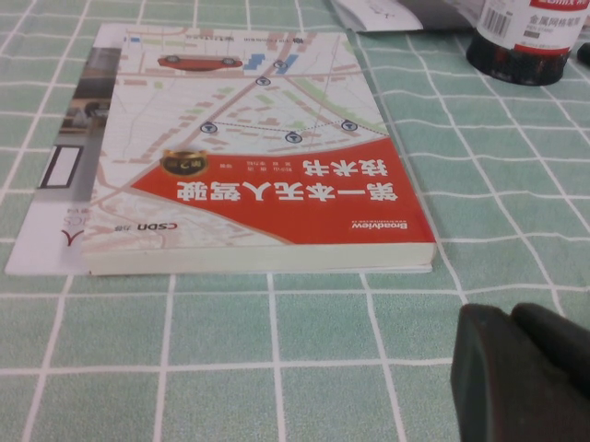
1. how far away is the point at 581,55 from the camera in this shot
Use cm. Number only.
51.2
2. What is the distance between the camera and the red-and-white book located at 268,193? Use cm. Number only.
30.6
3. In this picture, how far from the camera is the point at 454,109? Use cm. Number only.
42.5
